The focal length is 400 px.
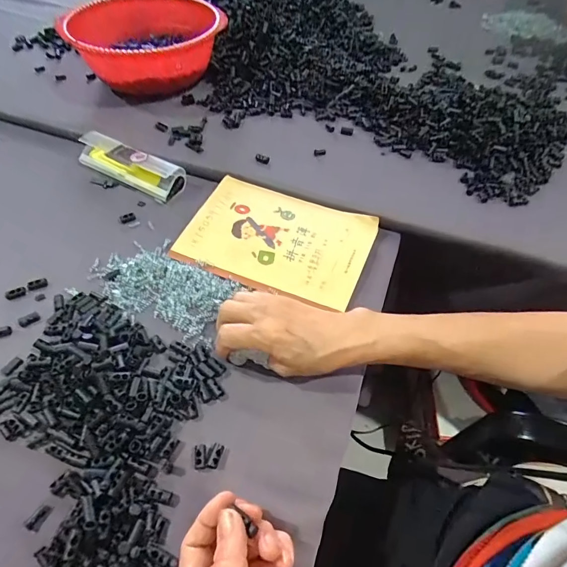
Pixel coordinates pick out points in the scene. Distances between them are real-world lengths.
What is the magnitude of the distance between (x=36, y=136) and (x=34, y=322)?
13.43 inches

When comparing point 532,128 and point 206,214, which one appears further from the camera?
point 532,128

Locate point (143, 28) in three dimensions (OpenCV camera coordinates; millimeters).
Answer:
(-244, -445, 692)

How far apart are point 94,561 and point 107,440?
0.082 metres

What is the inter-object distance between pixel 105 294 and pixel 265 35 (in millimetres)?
535

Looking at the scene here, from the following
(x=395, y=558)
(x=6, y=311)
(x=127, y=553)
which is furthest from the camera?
(x=6, y=311)

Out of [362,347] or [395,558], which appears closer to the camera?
[362,347]

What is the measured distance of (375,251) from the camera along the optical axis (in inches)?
18.79

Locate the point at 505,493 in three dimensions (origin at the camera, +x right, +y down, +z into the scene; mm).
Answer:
(206, 196, 369)

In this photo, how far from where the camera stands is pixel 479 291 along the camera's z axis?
523 millimetres

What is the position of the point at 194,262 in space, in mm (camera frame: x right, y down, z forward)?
(-100, -23, 445)

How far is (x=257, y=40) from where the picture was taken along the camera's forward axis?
67.5cm

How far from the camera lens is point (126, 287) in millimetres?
423

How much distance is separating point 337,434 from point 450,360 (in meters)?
0.114

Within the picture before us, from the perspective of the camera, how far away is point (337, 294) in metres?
0.420

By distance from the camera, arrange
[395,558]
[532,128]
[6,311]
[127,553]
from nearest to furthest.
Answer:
[127,553], [395,558], [6,311], [532,128]

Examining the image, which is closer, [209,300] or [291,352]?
[291,352]

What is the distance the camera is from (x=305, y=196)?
0.507 metres

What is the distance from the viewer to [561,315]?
0.331m

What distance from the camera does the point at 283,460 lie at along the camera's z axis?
32.9 cm

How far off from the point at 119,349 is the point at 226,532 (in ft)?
0.622

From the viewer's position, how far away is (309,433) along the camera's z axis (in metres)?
0.341

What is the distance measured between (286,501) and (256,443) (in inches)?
2.00
